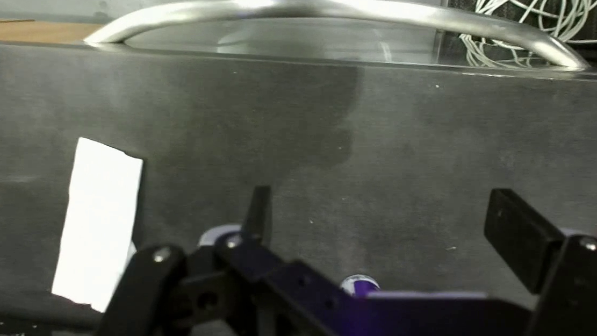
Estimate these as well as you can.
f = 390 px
How much distance separates the camera from the point at x=451, y=305, in mm? Number only.
92
does the camera sit more than 220 millimetres from the point at x=85, y=230
yes
From the camera, how far is the point at x=468, y=84, in mm? Number only.
352
Find the depth of the point at x=27, y=132. Give it in mm. Number only.
393
What's the camera depth reading for the point at x=285, y=9, in mm? Number only.
408
